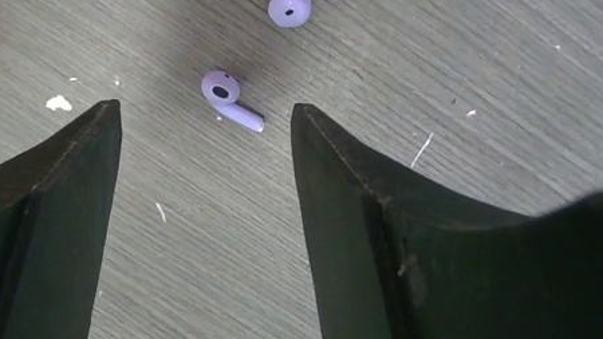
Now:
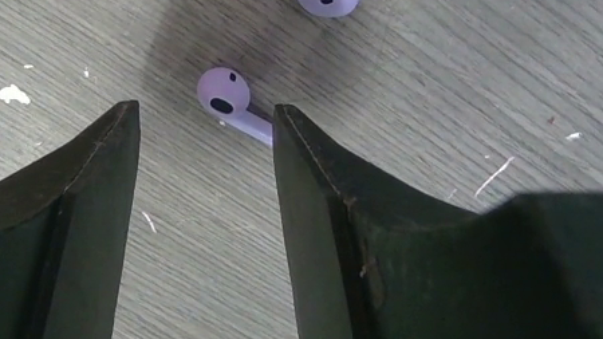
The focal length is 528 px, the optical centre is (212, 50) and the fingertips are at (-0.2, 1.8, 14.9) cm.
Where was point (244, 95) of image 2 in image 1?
[235, 92]
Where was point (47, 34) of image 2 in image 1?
[90, 52]
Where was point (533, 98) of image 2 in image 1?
[439, 85]
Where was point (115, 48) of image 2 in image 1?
[140, 61]
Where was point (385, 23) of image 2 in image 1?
[330, 33]
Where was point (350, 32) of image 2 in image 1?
[307, 41]
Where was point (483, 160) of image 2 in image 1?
[412, 136]
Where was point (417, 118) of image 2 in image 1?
[360, 105]
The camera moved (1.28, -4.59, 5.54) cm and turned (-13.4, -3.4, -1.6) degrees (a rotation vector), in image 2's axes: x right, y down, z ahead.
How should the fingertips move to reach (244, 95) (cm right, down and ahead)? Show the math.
Same point in image 1: (235, 92)
Lens distortion: small
Without the rotation = (235, 92) rotated by (13.4, 3.4, 1.6) degrees = (268, -31)
Shift in y = -31 - 95 = -126 px
Pixels from centre = -31 - 50 = -81 px
Depth = (focal length × move down - pixels from centre × move ahead) / shift = (528 × (-4.59) - (-81) × 5.54) / (-126) = (-2423.52 - (-448.74)) / (-126) = -1974.78 / (-126) = 15.7 cm
Right of the camera = (x - centre x) × depth / focal length = (244 - 212) × 15.7 / 528 = 1.0 cm
Down from the camera = (y - centre y) × depth / focal length = (95 - 50) × 15.7 / 528 = 1.3 cm
From the fingertips = (right, down, depth) - fingertips = (1.0, 1.3, 15.7) - (-0.2, 1.8, 14.9) = (1.2, -0.5, 0.8) cm
Between the fingers? maybe
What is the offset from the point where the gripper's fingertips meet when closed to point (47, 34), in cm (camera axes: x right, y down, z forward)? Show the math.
Same point in image 1: (90, 52)
Lens distortion: small
Without the rotation = (90, 52) rotated by (13.4, 3.4, 1.6) degrees = (122, -76)
Shift in y = -76 - 34 = -110 px
Pixels from centre = -76 - 50 = -126 px
Depth = (focal length × move down - pixels from centre × move ahead) / shift = (528 × (-4.59) - (-126) × 5.54) / (-110) = (-2423.52 - (-698.04)) / (-110) = -1725.48 / (-110) = 15.7 cm
Right of the camera = (x - centre x) × depth / focal length = (47 - 212) × 15.7 / 528 = -4.9 cm
Down from the camera = (y - centre y) × depth / focal length = (34 - 50) × 15.7 / 528 = -0.5 cm
From the fingertips = (right, down, depth) - fingertips = (-4.9, -0.5, 15.7) - (-0.2, 1.8, 14.9) = (-4.7, -2.3, 0.8) cm
Between the fingers? no
